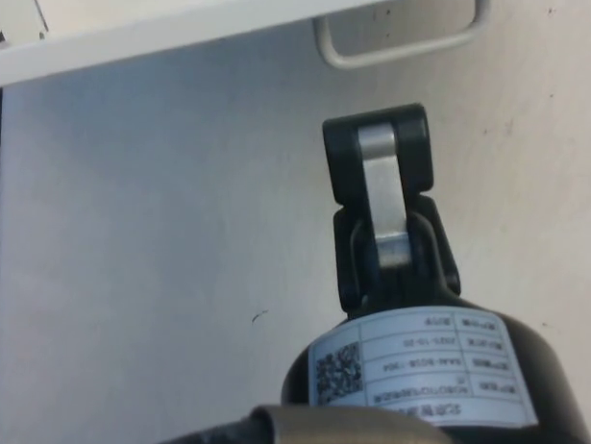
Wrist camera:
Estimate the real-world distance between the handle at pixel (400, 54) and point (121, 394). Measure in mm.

390 mm

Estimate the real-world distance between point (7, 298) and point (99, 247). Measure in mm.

94 mm

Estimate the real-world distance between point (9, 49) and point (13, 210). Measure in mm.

321 mm

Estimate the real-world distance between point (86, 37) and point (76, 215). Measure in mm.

311 mm

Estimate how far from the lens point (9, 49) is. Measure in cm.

20.4 cm

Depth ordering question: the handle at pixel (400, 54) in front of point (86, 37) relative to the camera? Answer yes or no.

no

